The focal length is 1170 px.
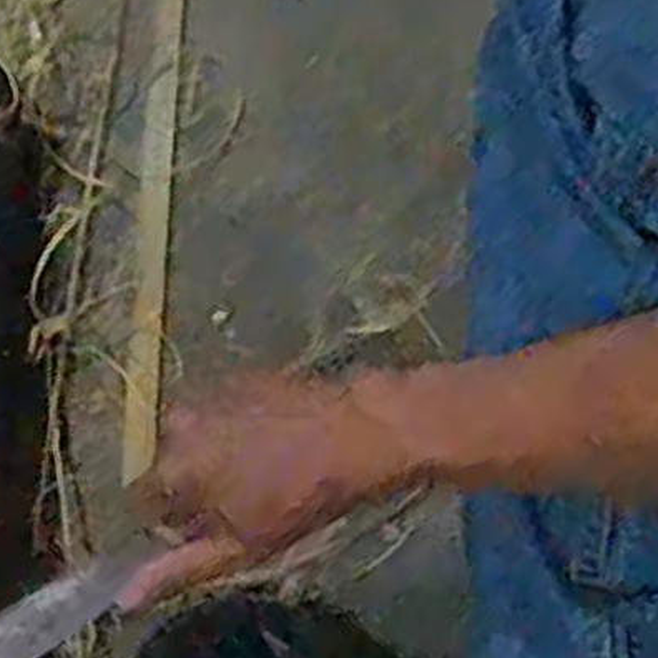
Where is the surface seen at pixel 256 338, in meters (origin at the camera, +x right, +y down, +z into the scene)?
(-0.044, 0.006, 0.711)

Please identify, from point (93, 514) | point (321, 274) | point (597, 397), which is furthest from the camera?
point (321, 274)

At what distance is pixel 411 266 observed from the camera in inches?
28.68

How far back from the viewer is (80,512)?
649 mm

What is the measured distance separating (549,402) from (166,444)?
0.265 m

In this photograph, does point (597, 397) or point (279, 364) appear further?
point (279, 364)

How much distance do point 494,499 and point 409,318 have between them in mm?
205

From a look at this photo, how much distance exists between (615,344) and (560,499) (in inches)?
3.08

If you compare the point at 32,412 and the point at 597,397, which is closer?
the point at 597,397

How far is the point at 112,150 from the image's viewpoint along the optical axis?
2.424 feet

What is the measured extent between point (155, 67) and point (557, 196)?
1.203 feet

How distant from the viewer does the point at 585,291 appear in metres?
0.472

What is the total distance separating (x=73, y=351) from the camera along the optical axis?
2.252 feet

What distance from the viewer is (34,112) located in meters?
0.731

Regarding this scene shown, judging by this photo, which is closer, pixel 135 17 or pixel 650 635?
pixel 650 635

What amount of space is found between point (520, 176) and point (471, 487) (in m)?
0.139

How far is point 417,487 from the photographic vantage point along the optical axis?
0.555 metres

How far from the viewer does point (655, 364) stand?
45.6 cm

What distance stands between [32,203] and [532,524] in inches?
14.61

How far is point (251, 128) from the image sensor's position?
0.756 metres

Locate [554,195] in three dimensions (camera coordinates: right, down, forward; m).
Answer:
(0.086, -0.050, 0.474)

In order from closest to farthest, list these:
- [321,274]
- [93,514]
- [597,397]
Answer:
[597,397] < [93,514] < [321,274]

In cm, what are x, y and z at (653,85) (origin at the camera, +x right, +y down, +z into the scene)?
(11.2, -8.3, 43.9)
